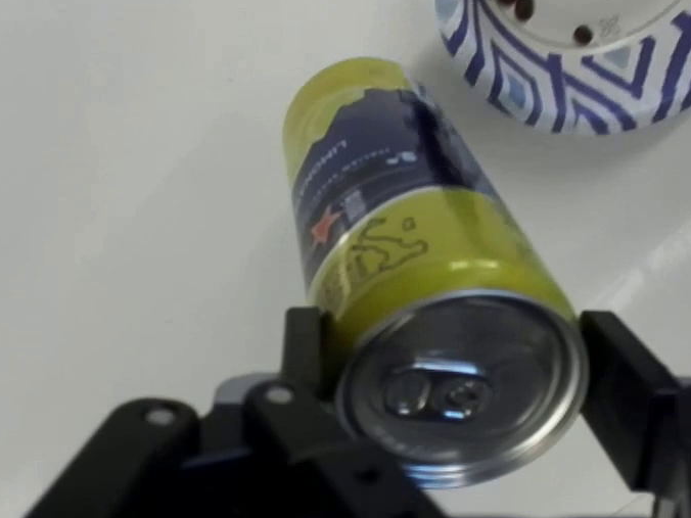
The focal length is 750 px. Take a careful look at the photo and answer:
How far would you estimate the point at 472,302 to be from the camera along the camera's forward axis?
0.482 ft

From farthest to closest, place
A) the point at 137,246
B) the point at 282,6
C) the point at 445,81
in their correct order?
the point at 137,246 > the point at 445,81 > the point at 282,6

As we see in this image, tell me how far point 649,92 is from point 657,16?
3.8 cm

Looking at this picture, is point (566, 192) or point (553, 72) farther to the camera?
point (566, 192)

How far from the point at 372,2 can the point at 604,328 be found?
8.53 inches

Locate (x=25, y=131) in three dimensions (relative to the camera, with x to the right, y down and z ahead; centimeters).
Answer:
(-14.9, -5.9, 34.3)

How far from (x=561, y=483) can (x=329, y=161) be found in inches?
15.71

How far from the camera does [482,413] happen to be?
0.161m

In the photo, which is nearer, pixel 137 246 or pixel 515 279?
pixel 515 279

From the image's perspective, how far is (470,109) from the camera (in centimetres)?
35.8

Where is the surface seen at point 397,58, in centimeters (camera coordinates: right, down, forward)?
(2.3, -9.0, 34.1)

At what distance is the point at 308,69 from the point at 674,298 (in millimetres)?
249

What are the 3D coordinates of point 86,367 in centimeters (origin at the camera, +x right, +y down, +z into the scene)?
(-15.0, 6.3, 42.5)

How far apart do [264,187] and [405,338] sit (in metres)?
0.232

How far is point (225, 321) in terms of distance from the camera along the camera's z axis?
0.416 m

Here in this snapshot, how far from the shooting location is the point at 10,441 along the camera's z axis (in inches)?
17.86

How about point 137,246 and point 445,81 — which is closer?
point 445,81

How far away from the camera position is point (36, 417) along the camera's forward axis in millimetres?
445

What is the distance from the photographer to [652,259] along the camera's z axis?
418mm

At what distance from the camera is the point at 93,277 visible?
0.392 meters

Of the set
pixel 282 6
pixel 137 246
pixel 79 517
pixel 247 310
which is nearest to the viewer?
pixel 79 517

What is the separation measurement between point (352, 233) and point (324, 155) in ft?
0.131

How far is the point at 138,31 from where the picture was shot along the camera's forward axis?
0.323 meters
